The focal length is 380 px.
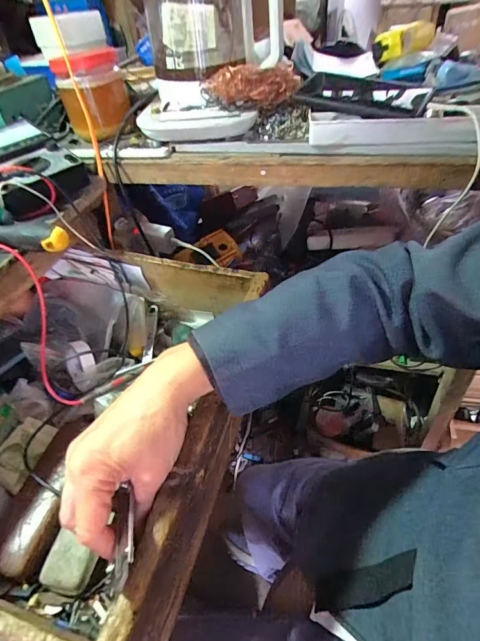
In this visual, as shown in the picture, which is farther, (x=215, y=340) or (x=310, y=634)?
(x=310, y=634)

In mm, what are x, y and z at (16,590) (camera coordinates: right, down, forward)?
(-200, 241, 339)

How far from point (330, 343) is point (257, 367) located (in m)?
0.073

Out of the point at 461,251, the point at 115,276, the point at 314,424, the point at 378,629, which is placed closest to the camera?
the point at 461,251

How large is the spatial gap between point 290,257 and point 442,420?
0.445 m

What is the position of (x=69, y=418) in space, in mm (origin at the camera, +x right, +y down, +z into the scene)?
(-204, 117, 453)

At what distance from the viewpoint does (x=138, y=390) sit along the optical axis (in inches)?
11.99

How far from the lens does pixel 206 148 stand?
0.503 meters

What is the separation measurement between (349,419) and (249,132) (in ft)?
2.000

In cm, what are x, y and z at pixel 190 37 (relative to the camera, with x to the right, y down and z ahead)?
(-8.4, -48.0, 64.4)

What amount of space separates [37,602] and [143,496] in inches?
6.15

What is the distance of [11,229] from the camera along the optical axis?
1.284 ft

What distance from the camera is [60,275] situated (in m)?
0.547

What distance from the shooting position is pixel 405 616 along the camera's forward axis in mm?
319

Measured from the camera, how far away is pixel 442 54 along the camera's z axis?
521 millimetres

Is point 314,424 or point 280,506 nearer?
point 280,506

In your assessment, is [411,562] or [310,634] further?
[310,634]

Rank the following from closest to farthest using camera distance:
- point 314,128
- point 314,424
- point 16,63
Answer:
point 314,128, point 16,63, point 314,424

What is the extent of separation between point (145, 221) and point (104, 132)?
0.137 metres

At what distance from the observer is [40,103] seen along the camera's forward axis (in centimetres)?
60.3

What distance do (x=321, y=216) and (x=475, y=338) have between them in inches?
26.05

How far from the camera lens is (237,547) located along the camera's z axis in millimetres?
844

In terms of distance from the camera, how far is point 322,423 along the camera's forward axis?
2.733ft
